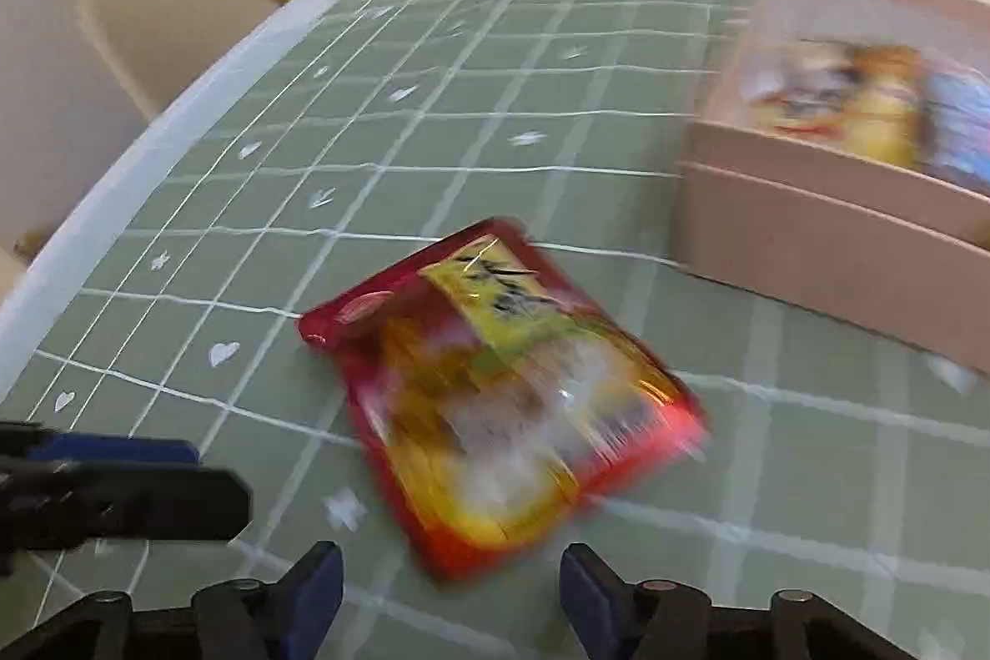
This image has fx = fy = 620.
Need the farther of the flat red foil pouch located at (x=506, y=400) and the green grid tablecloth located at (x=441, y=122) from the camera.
The green grid tablecloth, it's more distant.

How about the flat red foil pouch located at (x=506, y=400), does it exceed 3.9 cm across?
yes

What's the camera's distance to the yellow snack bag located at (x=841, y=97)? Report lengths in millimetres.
The camera is 169 mm from the yellow snack bag located at (x=841, y=97).

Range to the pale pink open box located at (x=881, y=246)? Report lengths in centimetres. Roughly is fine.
Estimated at 14 cm.

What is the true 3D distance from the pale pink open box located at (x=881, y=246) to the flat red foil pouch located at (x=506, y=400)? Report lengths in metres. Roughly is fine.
Straight line: 0.12 m.

